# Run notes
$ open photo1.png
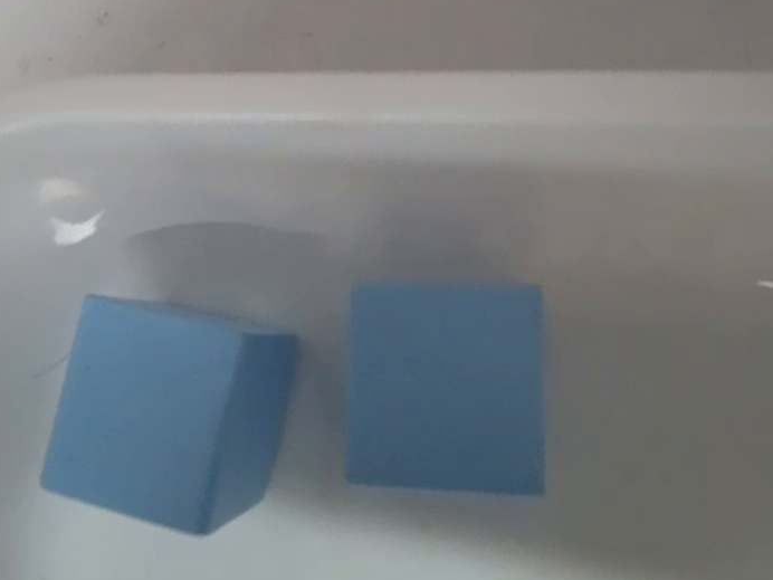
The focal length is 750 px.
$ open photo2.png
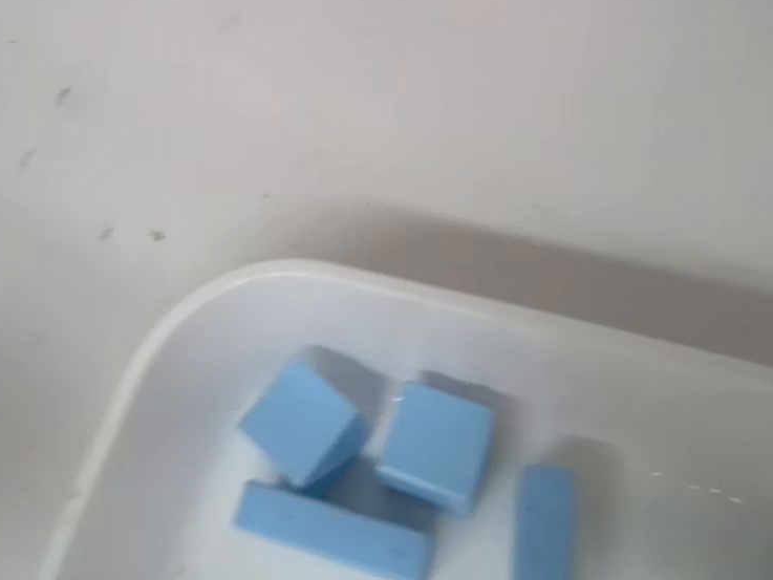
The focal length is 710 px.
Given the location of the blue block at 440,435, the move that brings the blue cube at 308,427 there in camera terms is 4.2 cm to the right, 0.1 cm down and 0.7 cm back.
